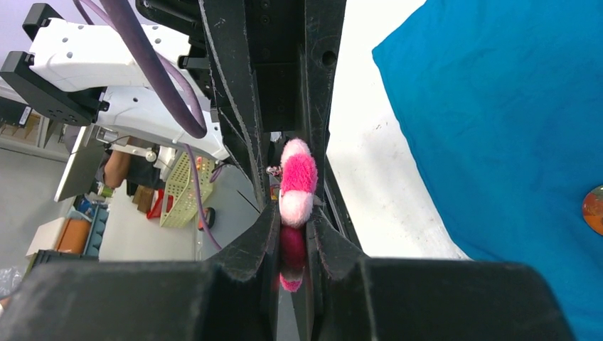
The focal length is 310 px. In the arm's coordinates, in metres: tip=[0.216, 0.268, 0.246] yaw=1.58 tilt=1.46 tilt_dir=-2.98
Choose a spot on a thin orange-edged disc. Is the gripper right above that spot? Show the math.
Thin orange-edged disc: pixel (593, 200)
Where the gripper would land: (506, 267)
Error right in the picture ≈ 0.077 m
Error up in the picture ≈ 0.036 m
Picture right, in the arm's axes = (cos(yaw), sin(yaw)) = (cos(1.58), sin(1.58)) = (-0.009, 1.000)
Picture up, in the arm's axes = (-sin(yaw), cos(yaw)) = (-1.000, -0.009)
Move = error right × picture right + error up × picture up = 0.077 × (-0.009, 1.000) + 0.036 × (-1.000, -0.009) = (-0.037, 0.077) m
Goal = tip + move = (0.216, 0.268) + (-0.037, 0.077) = (0.179, 0.345) m
Distance to move = √((-0.037)² + 0.077²) = 0.085 m
Lined up (within 0.02 m)? 0.085 ≥ 0.02, so no
